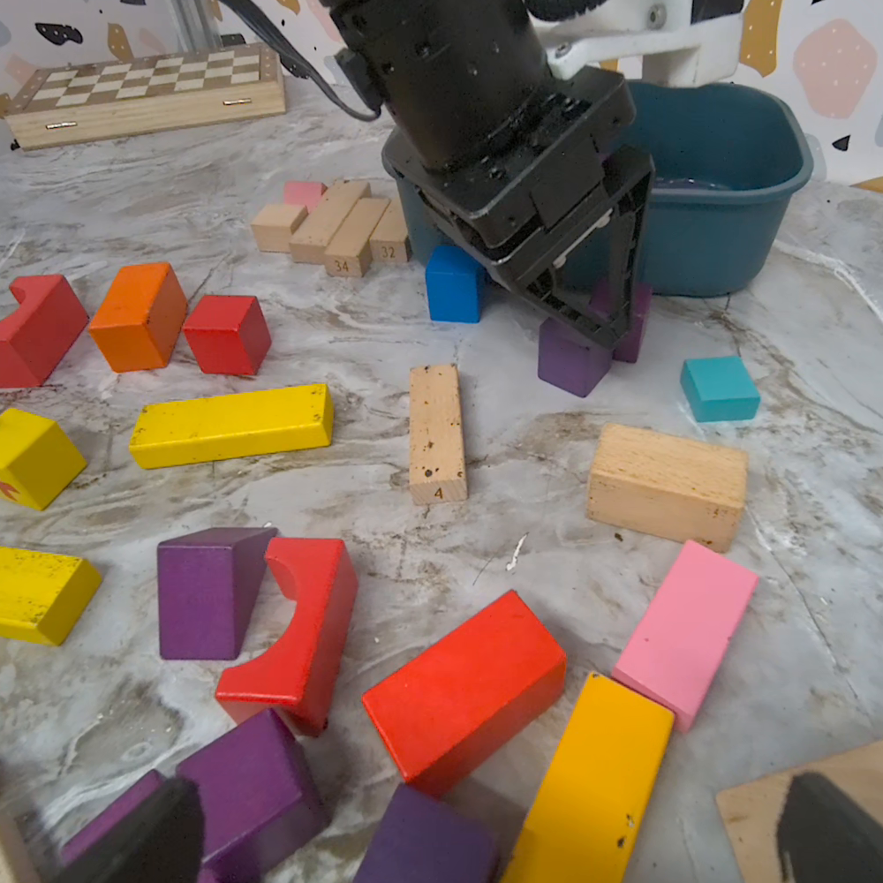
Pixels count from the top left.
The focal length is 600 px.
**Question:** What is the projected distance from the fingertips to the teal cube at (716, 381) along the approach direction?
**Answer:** 21.3 centimetres along the approach axis.

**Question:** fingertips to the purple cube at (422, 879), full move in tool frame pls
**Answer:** It's 1.9 centimetres to the left, 6.6 centimetres down and 2.9 centimetres forward.

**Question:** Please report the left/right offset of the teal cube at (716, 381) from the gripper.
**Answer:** About 10.4 centimetres to the right, I think.

